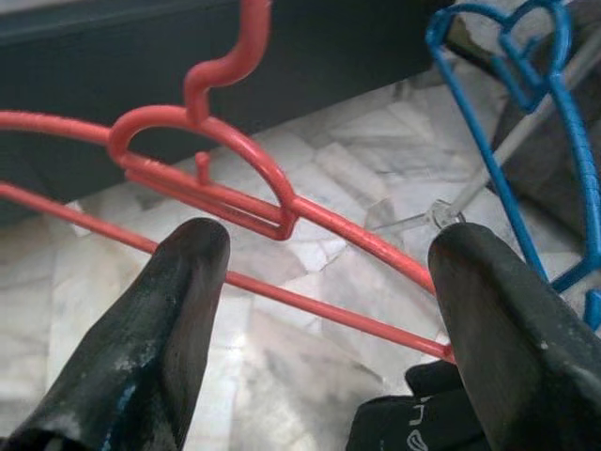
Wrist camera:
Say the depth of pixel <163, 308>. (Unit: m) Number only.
0.063
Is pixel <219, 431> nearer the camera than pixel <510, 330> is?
no
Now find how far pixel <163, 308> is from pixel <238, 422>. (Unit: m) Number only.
0.790
